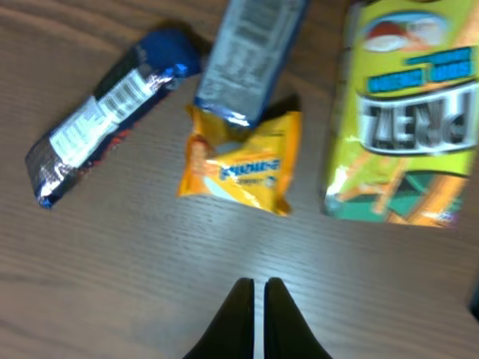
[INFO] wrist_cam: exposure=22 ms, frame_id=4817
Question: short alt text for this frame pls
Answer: Gripper above colourful packets on a wooden surface

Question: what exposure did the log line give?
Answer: 22 ms

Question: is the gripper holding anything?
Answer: No, there's nothing between the fingers.

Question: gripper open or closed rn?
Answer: It looks nearly closed, with just a narrow gap between the fingers.

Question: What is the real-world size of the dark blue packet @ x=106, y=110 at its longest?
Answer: 5.4 inches.

